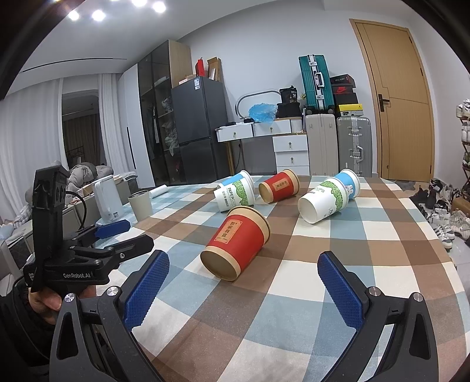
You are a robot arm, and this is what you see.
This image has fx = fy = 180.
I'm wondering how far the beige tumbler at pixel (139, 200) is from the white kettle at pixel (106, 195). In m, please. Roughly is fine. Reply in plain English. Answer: About 0.33 m.
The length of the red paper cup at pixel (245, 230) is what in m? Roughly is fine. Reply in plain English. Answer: It's 0.10 m long.
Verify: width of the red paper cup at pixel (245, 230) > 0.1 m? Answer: no
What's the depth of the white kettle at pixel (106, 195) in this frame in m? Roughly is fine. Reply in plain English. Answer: Its depth is about 0.72 m.
